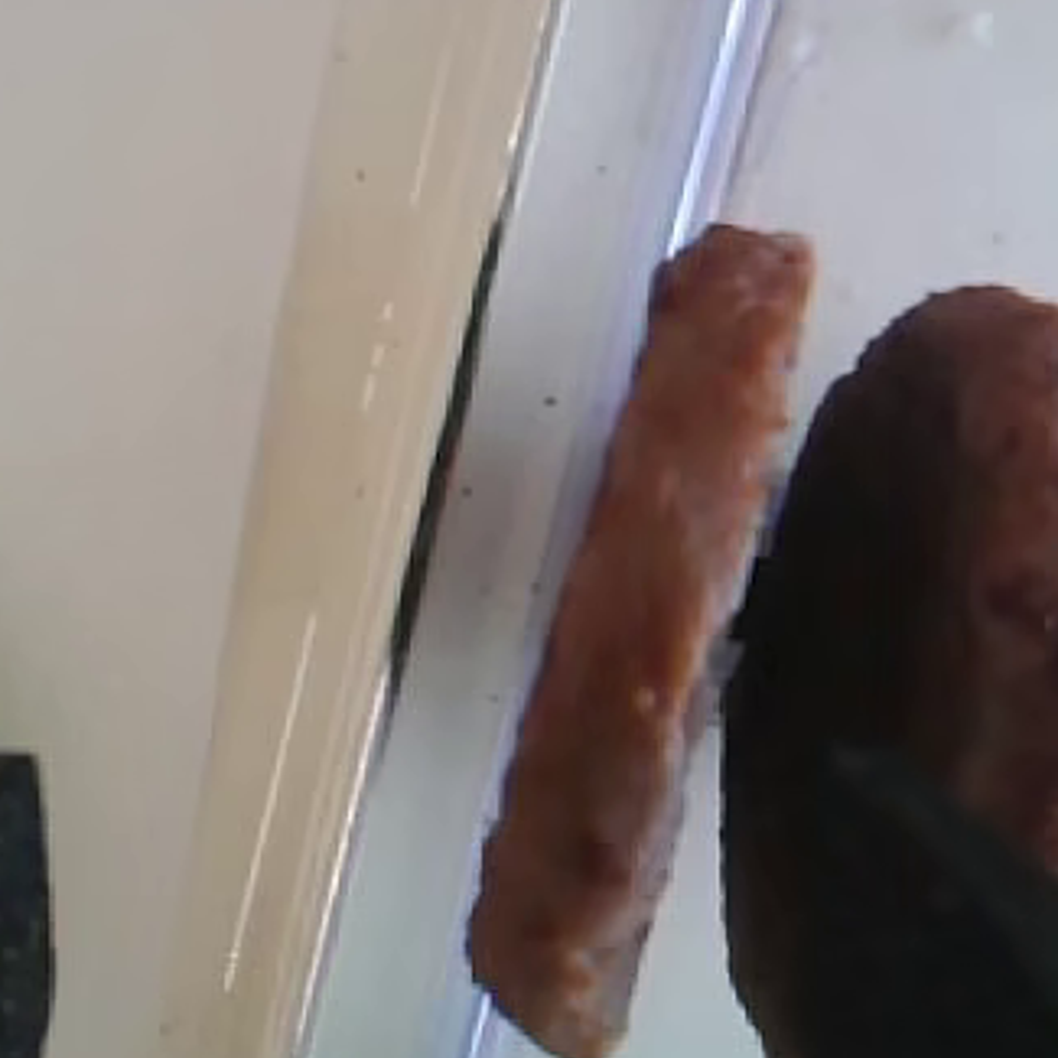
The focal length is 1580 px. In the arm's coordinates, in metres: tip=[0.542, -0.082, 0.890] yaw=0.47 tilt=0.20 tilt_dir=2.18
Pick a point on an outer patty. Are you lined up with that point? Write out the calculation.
Outer patty: pixel (620, 704)
Where the gripper would land: (441, 574)
Offset right in the image ~ 0.016 m
Offset up in the image ~ 0.009 m, after correcting for the viewing angle (in raw pixels, the point is below the landing spot)
Image right, in the arm's axes = (cos(yaw), sin(yaw)) = (cos(0.47), sin(0.47)) = (0.892, 0.453)
Image up, in the arm's axes = (-sin(yaw), cos(yaw)) = (-0.453, 0.892)
Move = offset right * image right + offset up * image up = 0.016 * (0.892, 0.453) + 0.009 * (-0.453, 0.892) = (0.010, 0.015) m
Target = tip + move = (0.542, -0.082) + (0.010, 0.015) = (0.552, -0.067) m
Distance to move = sqrt(0.010**2 + 0.015**2) = 0.018 m
Lined up (within 0.02 m)? 0.018 < 0.02, so yes
